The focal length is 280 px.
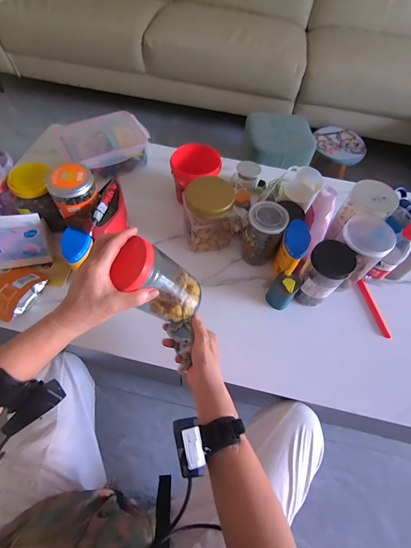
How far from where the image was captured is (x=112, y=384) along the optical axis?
91.6 cm

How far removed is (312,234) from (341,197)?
0.234 metres

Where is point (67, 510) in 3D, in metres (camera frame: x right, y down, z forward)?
(-0.196, 0.335, 0.393)

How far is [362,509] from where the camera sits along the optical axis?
798 mm

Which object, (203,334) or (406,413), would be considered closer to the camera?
(203,334)

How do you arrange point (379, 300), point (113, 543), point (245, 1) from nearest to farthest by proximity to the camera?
point (113, 543), point (379, 300), point (245, 1)

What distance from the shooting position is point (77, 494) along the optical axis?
0.424 metres

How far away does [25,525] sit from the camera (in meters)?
0.372

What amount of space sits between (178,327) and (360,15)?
2086 millimetres

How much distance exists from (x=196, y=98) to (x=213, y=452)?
5.576ft

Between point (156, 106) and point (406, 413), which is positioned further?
point (156, 106)

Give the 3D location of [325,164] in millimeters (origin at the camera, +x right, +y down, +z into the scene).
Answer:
(657, -599, 1514)

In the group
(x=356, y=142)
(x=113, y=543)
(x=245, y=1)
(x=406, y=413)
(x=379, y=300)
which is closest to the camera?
(x=113, y=543)

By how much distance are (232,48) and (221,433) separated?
5.260ft

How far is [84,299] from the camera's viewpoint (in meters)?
0.355

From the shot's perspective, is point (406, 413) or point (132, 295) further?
point (406, 413)

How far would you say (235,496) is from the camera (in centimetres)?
34.0

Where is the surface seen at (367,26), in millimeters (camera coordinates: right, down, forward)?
(921, -1414, 1578)

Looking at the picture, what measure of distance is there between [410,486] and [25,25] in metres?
2.542

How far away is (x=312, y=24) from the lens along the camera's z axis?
5.251 ft

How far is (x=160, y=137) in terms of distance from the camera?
1.808 meters

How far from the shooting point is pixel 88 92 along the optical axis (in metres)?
1.741

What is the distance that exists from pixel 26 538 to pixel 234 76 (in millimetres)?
1711
